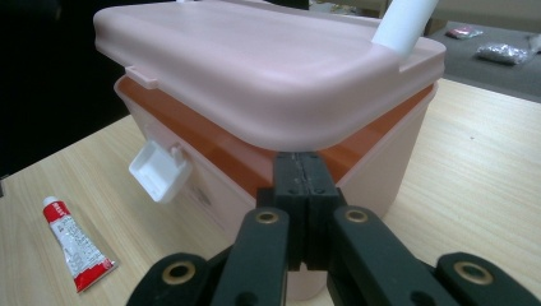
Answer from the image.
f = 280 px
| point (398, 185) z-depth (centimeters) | 24 |
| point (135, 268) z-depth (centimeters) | 25 |
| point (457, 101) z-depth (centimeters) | 37 |
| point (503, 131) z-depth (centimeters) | 32 |
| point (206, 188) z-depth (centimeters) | 19 |
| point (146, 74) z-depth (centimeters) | 18 |
